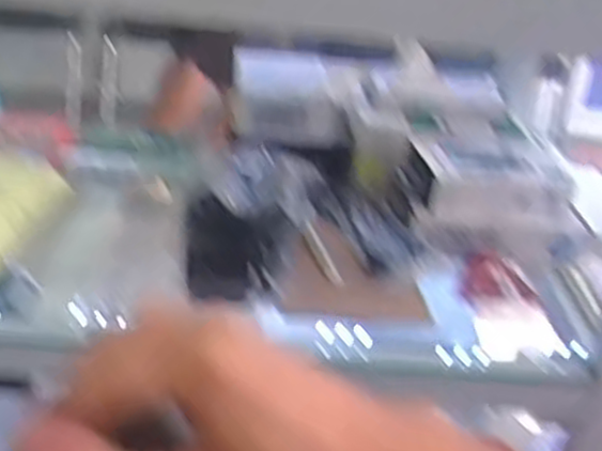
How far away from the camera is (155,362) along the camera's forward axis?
0.283 metres

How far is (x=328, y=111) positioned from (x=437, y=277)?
189 millimetres

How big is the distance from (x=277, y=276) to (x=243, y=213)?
5.2 cm

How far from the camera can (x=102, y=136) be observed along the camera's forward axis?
808mm

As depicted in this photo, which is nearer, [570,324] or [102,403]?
[102,403]

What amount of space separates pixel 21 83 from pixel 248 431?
65.0 centimetres

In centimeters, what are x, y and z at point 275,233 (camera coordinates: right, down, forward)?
(-1.7, 0.6, 57.2)

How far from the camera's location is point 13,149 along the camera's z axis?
776 millimetres

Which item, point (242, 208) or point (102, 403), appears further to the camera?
point (242, 208)

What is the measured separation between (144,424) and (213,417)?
23mm

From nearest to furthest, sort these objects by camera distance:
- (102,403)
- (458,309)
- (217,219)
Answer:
1. (102,403)
2. (217,219)
3. (458,309)

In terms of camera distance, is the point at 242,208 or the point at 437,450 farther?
the point at 242,208

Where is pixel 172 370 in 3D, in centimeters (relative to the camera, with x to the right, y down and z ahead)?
(-4.3, 4.8, 28.0)

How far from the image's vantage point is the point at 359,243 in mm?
676

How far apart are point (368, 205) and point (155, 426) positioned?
445 mm

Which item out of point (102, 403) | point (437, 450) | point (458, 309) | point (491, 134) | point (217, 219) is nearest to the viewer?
point (102, 403)

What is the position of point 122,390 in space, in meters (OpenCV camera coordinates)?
(-0.059, 0.055, 0.279)

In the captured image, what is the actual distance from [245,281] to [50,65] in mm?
393

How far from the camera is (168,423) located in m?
0.278

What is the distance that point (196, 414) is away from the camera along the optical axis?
0.280 metres

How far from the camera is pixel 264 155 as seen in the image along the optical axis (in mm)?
634

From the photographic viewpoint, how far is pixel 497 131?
0.767 meters

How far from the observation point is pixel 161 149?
80.7cm
